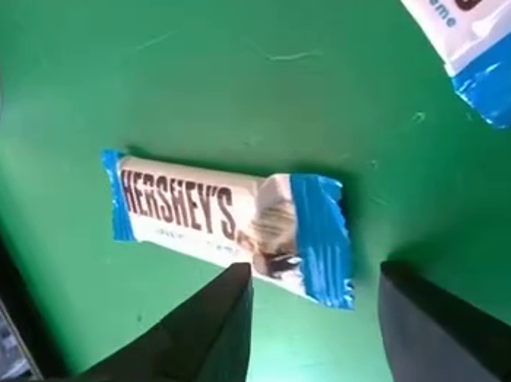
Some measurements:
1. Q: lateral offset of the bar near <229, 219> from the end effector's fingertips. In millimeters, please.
Close to 23 mm left.
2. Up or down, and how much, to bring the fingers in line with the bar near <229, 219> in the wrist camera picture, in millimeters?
Nudge it 11 mm up.
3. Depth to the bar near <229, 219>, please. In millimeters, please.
The camera is 119 mm from the bar near <229, 219>.
